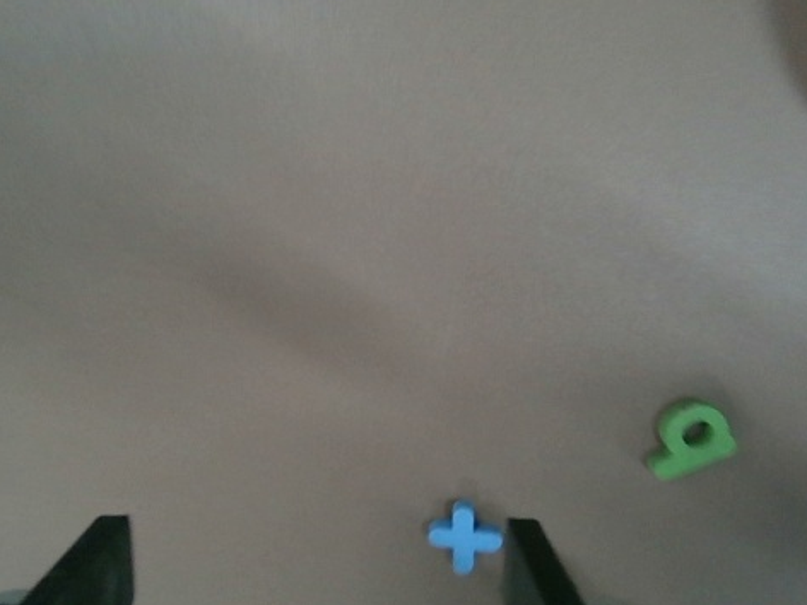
does the gripper need to shift right to line up with the green p-shape
Format: JSON
=> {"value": true}
Report the green p-shape's offset above or below the gripper's aim line in the gripper's own frame. Report lengths in inches. Format: JSON Use signs: + is down.
=> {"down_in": -0.2}
If the hand keeps moving straight where it points, how far until the fingertips are level with the green p-shape in inches? Format: JSON
=> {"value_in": 3.9}
